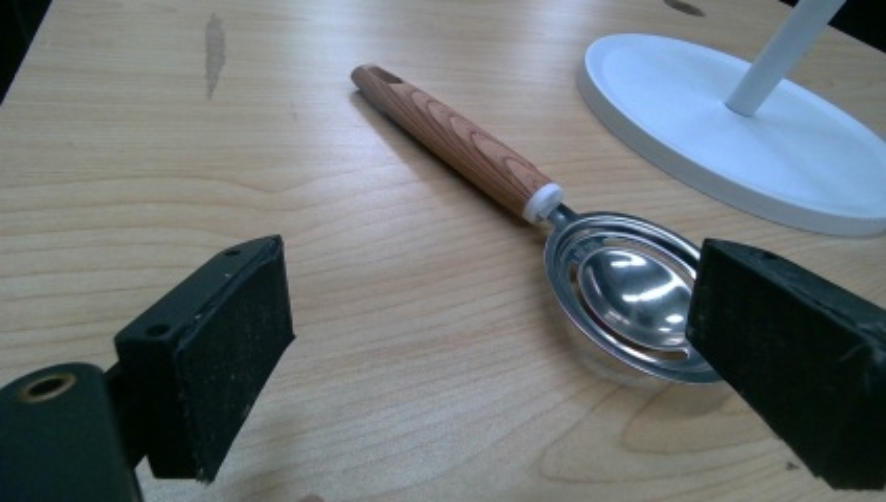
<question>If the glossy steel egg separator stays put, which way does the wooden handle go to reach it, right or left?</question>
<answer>right</answer>
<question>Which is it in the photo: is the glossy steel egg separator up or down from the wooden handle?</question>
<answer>down</answer>
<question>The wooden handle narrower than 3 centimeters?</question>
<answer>yep</answer>
